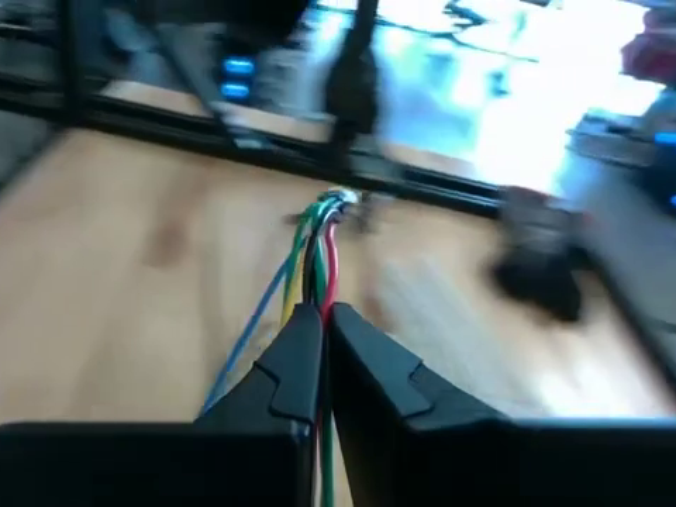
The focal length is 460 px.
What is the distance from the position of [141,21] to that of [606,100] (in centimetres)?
382.0

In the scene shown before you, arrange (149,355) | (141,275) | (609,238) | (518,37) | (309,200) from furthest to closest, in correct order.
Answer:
(518,37), (609,238), (309,200), (141,275), (149,355)

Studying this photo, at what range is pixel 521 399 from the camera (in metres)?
0.43

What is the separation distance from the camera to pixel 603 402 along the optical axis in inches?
18.10

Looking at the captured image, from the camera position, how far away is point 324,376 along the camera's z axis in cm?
8.8

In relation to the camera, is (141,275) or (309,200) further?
(309,200)

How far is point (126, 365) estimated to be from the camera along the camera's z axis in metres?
0.35

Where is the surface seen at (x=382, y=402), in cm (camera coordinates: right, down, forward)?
(0.6, 2.1, 6.4)

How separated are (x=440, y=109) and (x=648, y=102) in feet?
4.57

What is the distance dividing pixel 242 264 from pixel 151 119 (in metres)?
0.28

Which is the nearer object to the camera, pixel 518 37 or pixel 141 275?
pixel 141 275

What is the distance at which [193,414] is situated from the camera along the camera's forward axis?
0.34 meters

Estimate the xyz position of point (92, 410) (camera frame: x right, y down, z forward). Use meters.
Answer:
(-0.181, 0.115, 0.317)

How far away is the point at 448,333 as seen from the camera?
469 millimetres

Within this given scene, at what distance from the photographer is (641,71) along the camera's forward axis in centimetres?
322.4

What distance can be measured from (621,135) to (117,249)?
3.54m

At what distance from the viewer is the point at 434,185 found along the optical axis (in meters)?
0.66

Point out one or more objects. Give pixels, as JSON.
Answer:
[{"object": "cables", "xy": [320, 247]}]
